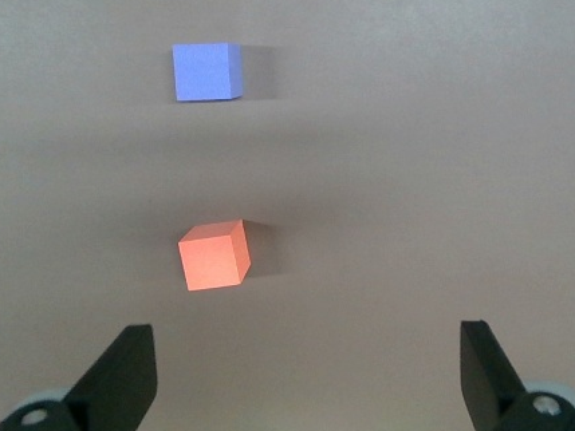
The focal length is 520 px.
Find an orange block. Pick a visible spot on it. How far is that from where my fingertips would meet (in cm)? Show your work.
Where the fingertips would meet: at (308, 331), depth ≈ 16.4 cm
Orange block: at (215, 254), depth ≈ 59.1 cm
Forward = object depth - fingertip depth = 59.1 - 16.4 = 42.7 cm
Right of the fingertips ≈ -13.4 cm
Down from the fingertips ≈ 6.9 cm
Straight-line distance = sqrt(forward^2 + right^2 + down^2) = sqrt(42.7^2 + (-13.4)^2 + 6.9^2) = 45.3 cm
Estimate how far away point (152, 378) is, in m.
0.151
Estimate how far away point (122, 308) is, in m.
0.673
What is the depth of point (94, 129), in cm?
63.4
